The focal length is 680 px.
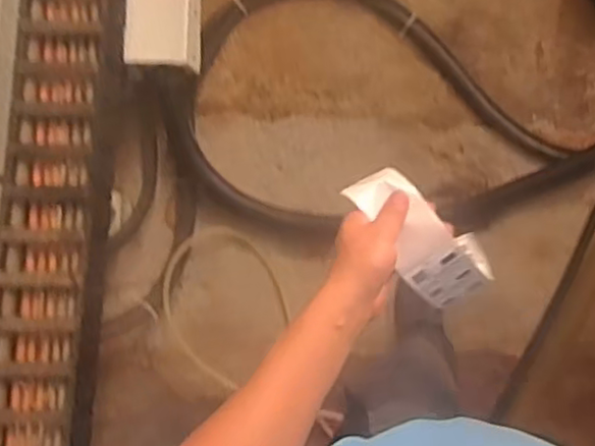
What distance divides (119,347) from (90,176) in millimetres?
569

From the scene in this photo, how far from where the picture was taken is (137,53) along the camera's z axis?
1.385 metres

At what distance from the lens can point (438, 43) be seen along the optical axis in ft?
4.937

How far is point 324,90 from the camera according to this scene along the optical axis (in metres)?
1.555

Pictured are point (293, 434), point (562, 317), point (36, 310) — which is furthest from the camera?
point (562, 317)

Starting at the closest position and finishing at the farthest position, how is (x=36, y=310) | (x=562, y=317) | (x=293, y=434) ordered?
(x=293, y=434)
(x=36, y=310)
(x=562, y=317)

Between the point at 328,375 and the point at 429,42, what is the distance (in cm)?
111.8

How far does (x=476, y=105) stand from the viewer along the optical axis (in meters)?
1.491

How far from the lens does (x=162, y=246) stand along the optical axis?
1.593 metres

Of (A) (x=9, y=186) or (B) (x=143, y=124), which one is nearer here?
(A) (x=9, y=186)

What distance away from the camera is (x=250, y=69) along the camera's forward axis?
159.0cm

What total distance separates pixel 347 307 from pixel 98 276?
634 mm

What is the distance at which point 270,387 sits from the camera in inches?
21.67

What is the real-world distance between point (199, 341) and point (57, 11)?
0.732 meters

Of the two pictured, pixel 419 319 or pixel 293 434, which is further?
pixel 419 319

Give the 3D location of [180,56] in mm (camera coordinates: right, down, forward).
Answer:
(-227, -337, 1438)

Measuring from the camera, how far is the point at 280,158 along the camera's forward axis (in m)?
1.556

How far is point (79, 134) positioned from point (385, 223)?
71.4cm

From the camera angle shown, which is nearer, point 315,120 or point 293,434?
point 293,434

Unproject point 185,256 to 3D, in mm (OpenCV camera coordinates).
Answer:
(-238, 74, 1564)

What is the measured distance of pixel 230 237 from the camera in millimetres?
1576

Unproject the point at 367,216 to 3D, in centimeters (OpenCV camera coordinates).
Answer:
(6.5, -0.6, 61.9)

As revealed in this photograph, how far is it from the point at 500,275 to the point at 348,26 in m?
0.660
